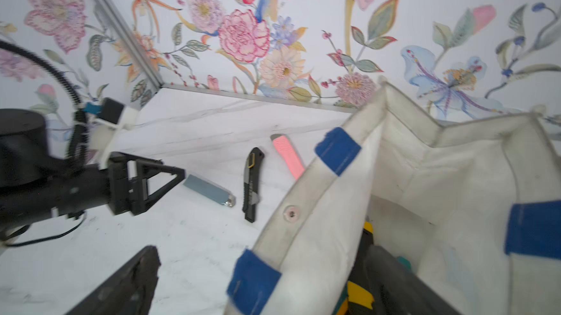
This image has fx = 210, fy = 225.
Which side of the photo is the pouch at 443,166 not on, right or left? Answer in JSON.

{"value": "left"}

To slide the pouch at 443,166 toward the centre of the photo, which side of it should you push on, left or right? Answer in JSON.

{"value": "right"}

